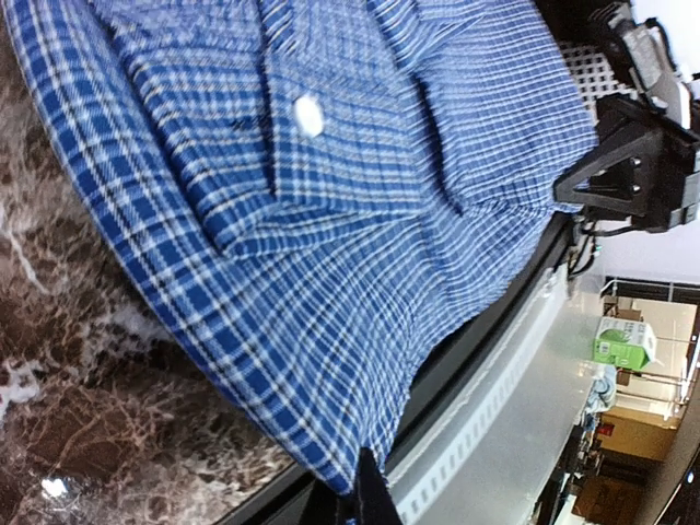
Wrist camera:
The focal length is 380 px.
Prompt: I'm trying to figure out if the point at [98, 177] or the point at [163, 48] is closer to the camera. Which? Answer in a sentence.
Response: Between the point at [98, 177] and the point at [163, 48], the one more in the foreground is the point at [98, 177].

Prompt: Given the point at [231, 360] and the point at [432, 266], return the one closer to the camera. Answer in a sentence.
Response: Of the point at [231, 360] and the point at [432, 266], nearest the camera position is the point at [231, 360].

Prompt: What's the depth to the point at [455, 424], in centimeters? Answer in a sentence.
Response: The depth at the point at [455, 424] is 22.4 cm.

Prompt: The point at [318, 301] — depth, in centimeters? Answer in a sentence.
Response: Along the camera's viewing axis, the point at [318, 301] is 11.5 cm out.

